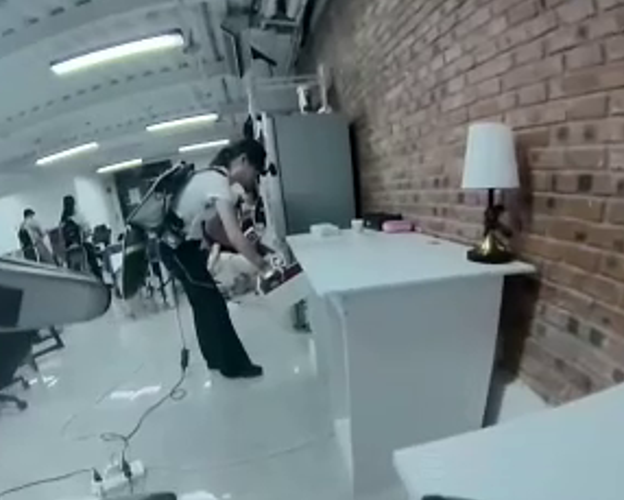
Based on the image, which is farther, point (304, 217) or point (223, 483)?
point (304, 217)

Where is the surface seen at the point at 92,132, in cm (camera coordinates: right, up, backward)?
(-271.9, 163.5, -377.1)

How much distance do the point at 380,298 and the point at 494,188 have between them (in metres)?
0.450

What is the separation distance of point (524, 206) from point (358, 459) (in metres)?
0.912

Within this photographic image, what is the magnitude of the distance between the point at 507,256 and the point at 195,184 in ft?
4.512

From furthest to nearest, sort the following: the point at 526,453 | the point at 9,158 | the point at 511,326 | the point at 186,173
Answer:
the point at 9,158, the point at 186,173, the point at 511,326, the point at 526,453

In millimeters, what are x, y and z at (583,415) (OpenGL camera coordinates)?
(262, -139, -237)

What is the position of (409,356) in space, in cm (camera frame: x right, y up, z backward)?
(26.7, -28.0, -84.1)

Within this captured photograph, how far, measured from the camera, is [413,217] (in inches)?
64.54

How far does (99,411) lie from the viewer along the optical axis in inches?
59.85

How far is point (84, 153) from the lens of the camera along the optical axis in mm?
3685

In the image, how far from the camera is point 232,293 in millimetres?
3663

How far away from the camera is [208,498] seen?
92.4 centimetres

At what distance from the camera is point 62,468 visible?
104.9 centimetres

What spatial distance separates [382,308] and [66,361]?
2802 millimetres

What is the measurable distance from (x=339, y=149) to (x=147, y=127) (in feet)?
9.169

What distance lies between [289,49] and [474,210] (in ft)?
10.046

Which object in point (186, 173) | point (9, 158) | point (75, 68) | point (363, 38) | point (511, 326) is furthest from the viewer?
point (9, 158)

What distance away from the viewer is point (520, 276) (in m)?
0.933

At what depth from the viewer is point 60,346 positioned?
8.495 feet

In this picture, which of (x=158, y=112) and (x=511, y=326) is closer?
(x=511, y=326)

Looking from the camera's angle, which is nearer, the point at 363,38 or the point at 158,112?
the point at 363,38

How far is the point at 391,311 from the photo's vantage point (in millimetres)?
812
